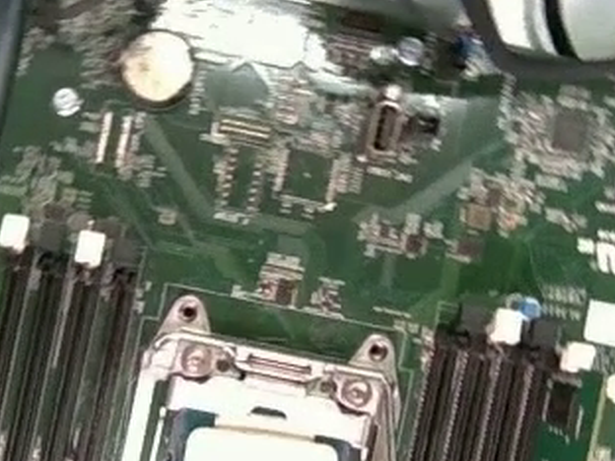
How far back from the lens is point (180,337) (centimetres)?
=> 21.6 cm
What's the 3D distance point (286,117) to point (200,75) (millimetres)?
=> 28 mm
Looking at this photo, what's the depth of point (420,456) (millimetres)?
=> 227 mm
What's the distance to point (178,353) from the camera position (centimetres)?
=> 21.5 cm
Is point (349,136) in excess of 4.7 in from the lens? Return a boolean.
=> True
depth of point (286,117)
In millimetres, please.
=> 230 mm
